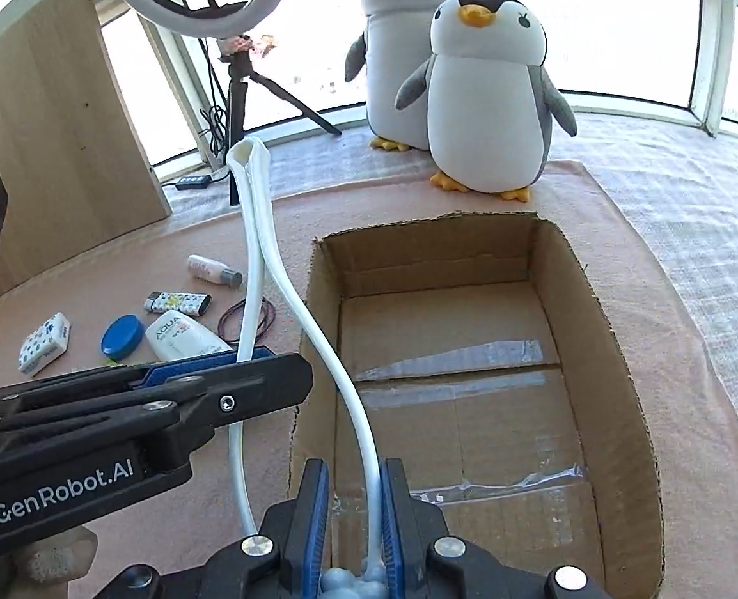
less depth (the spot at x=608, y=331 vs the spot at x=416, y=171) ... spot at x=608, y=331
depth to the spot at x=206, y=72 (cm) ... 48
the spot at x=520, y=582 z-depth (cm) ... 6
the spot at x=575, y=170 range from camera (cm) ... 41
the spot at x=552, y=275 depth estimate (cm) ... 26
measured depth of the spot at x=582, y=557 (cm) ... 16
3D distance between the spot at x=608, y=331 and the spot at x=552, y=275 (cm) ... 8
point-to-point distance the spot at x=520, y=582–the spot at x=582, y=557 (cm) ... 15
